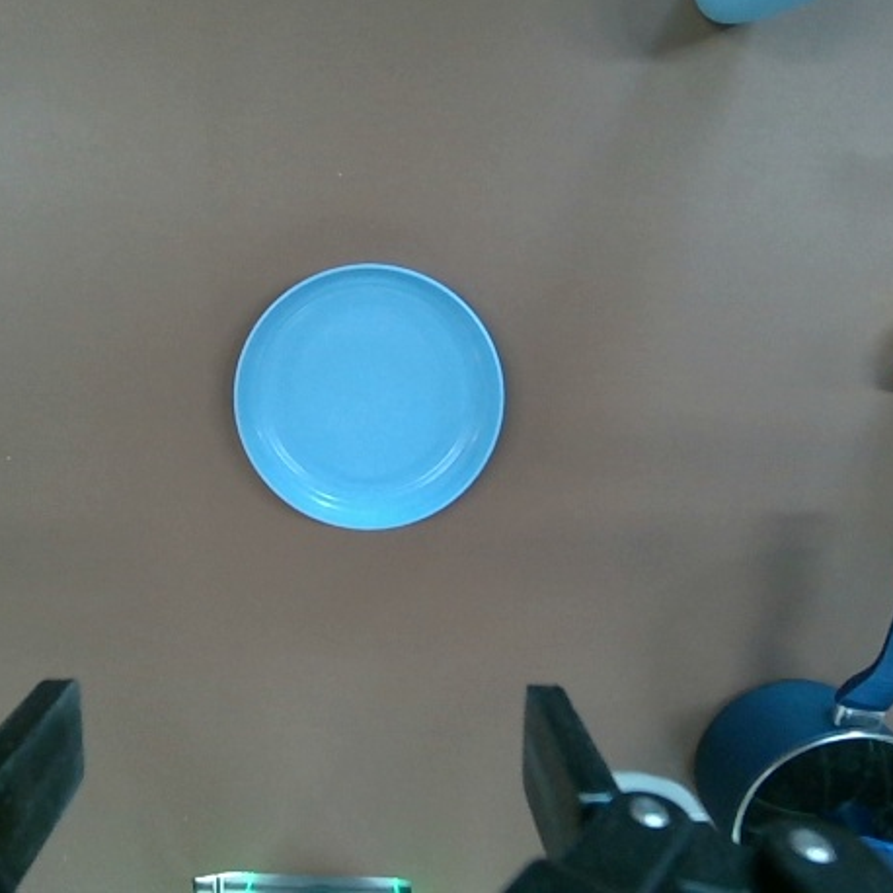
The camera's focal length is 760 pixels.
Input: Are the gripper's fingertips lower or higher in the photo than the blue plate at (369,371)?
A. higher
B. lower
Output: B
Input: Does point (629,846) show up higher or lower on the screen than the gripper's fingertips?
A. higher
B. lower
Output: B
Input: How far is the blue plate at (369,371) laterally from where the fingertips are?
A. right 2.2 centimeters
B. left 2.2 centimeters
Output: A
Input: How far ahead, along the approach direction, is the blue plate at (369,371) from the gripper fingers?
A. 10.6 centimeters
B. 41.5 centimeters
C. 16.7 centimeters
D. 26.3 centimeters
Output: B
